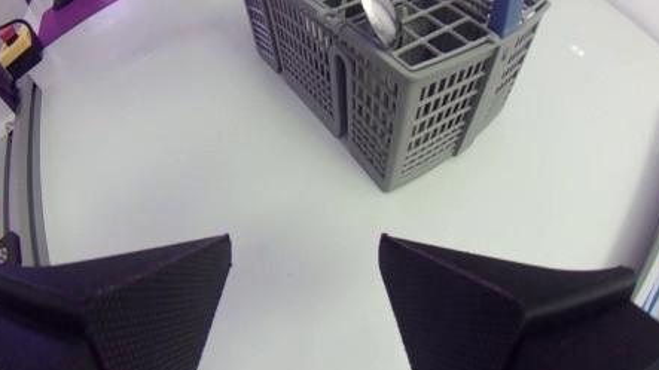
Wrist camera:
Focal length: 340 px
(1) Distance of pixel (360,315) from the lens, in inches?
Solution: Close to 8 inches.
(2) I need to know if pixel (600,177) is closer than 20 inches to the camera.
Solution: yes
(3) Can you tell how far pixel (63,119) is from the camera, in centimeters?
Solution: It's 31 centimeters away.
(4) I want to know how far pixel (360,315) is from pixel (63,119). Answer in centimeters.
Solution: It's about 39 centimeters.
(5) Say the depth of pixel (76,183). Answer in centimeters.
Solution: Close to 26 centimeters.
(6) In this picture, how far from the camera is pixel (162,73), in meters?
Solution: 0.33 meters or so.
